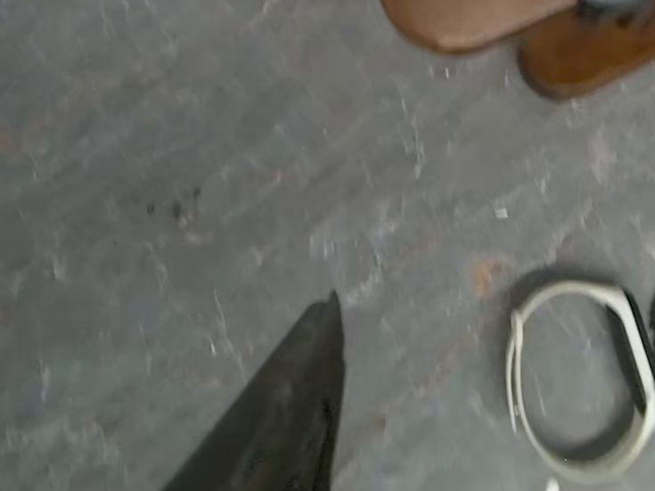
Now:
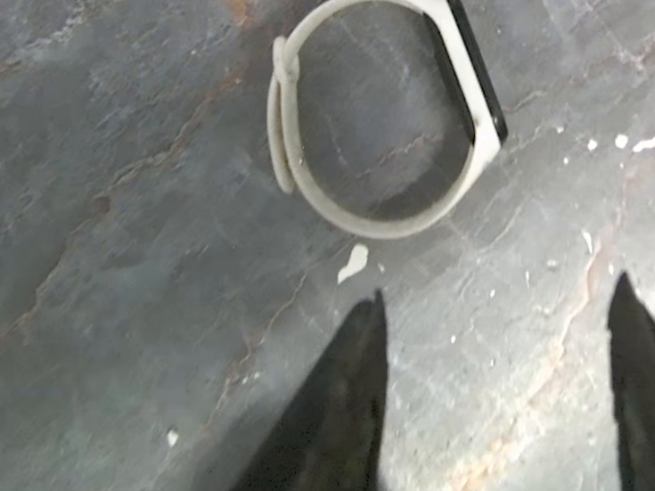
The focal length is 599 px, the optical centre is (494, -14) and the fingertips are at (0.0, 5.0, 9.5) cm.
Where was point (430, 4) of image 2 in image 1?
[616, 302]
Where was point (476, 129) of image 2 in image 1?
[646, 403]
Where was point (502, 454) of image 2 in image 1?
out of view
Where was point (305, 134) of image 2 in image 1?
[523, 388]
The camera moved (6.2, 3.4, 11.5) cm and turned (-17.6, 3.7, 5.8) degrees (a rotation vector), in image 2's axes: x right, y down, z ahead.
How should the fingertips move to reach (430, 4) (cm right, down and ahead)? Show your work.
In image 1: (616, 302)
Lens distortion: small
Corrected for the turn = (616, 302) rotated by (17.6, -3.7, -5.8) degrees = (585, 82)
Shift in x = 585 − 430 = 155 px
Pixels from centre = 585 − 494 = 91 px
Depth = (focal length × move right − pixels from centre × move ahead) ÷ shift = (599 × 6.2 − 91 × 11.5) ÷ 155 = (3713.8 − 1046.5) ÷ 155 = 2667.3 ÷ 155 = 17.2 cm
Right of the camera = (x − centre x) × depth ÷ focal length = (430 − 494) × 17.2 ÷ 599 = -1.8 cm
Down from the camera = (y − centre y) × depth ÷ focal length = (4 − (-14)) × 17.2 ÷ 599 = 0.5 cm
From the fingertips = (right, down, depth) − fingertips = (-1.8, 0.5, 17.2) − (0.0, 5.0, 9.5) = (-1.8, -4.5, 7.7) cm
Between the fingers? no
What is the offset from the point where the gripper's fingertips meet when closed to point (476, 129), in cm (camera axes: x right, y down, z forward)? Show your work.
In image 1: (646, 403)
Lens distortion: small
Corrected for the turn = (646, 403) rotated by (17.6, -3.7, -5.8) degrees = (614, 156)
Shift in x = 614 − 476 = 138 px
Pixels from centre = 614 − 494 = 120 px
Depth = (focal length × move right − pixels from centre × move ahead) ÷ shift = (599 × 6.2 − 120 × 11.5) ÷ 138 = (3713.8 − 1380) ÷ 138 = 2333.8 ÷ 138 = 16.9 cm
Right of the camera ≈ -0.5 cm
Down from the camera ≈ 3.8 cm
From the fingertips = (right, down, depth) − fingertips = (-0.5, 3.8, 16.9) − (0.0, 5.0, 9.5) = (-0.5, -1.2, 7.4) cm
Between the fingers? no
